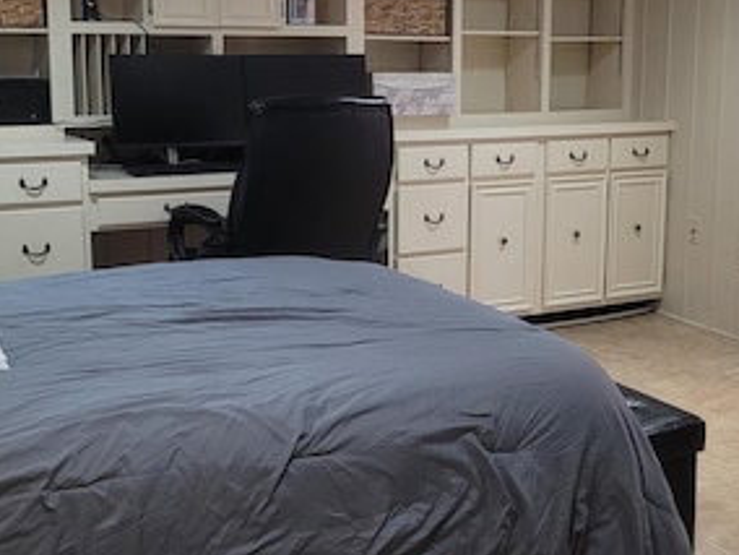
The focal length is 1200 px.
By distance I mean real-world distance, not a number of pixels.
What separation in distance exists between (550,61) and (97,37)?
7.48 feet

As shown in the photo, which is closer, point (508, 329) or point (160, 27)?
point (508, 329)

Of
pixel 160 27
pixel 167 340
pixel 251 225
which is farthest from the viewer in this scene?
pixel 160 27

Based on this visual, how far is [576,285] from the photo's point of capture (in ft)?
18.6

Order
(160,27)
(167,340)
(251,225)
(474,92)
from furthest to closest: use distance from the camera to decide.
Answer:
1. (474,92)
2. (160,27)
3. (251,225)
4. (167,340)

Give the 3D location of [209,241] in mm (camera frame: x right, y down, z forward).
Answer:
(-562, -129, 4253)

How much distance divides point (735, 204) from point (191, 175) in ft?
8.09

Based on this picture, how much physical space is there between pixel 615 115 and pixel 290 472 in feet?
13.7

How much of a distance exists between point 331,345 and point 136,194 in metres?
2.12

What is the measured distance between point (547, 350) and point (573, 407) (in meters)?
0.19

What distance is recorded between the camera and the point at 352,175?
13.2ft

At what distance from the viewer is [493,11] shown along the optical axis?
5.96m

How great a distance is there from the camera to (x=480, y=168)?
5.32m

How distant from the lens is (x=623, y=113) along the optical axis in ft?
19.8

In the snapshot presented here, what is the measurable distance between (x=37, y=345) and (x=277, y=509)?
2.69 feet

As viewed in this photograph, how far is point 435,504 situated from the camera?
7.74 ft

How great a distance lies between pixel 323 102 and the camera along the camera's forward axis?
152 inches

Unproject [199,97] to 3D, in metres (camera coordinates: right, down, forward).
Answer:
(-0.68, -0.72, 4.84)

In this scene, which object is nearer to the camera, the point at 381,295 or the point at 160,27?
the point at 381,295

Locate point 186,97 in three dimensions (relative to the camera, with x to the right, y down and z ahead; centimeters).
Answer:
(-73, -72, 482)

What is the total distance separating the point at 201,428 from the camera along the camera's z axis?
7.26ft

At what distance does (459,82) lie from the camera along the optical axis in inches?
224

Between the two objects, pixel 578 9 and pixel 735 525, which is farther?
pixel 578 9
